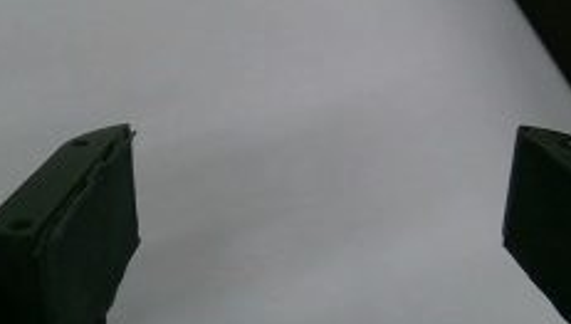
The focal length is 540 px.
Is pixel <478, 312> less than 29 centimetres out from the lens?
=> yes
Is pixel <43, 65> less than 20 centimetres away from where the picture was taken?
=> yes
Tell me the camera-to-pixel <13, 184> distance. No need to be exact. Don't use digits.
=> fourteen centimetres
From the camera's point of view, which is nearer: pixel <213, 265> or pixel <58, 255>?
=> pixel <58, 255>
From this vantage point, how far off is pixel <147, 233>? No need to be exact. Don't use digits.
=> fourteen centimetres
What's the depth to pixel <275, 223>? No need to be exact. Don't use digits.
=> fifteen centimetres
